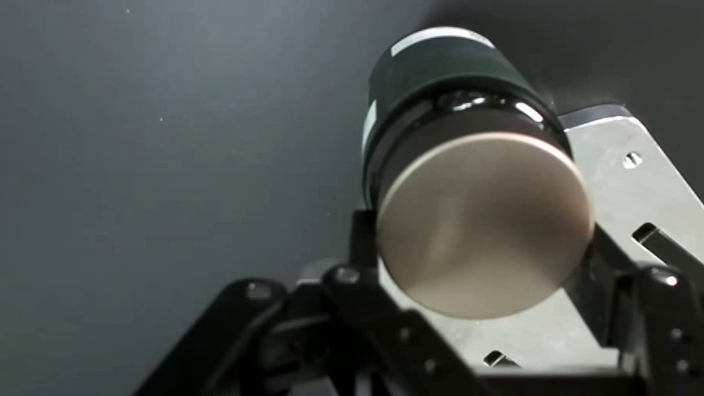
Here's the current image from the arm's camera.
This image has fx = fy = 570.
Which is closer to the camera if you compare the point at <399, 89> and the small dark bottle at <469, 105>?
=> The small dark bottle at <469, 105>
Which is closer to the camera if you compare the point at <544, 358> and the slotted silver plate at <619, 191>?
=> The slotted silver plate at <619, 191>
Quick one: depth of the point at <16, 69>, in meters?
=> 0.312 m
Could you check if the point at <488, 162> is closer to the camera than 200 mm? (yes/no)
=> Yes
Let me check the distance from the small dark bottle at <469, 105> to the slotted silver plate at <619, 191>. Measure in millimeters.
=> 158 mm
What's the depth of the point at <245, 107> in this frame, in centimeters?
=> 30.2 cm
